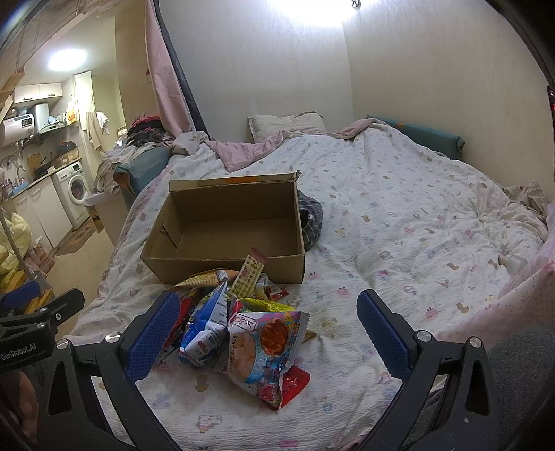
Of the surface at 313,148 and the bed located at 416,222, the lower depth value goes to the bed located at 416,222.
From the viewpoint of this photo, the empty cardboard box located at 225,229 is 19.2in away.
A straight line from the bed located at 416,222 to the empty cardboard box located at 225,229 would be 18.5in long.
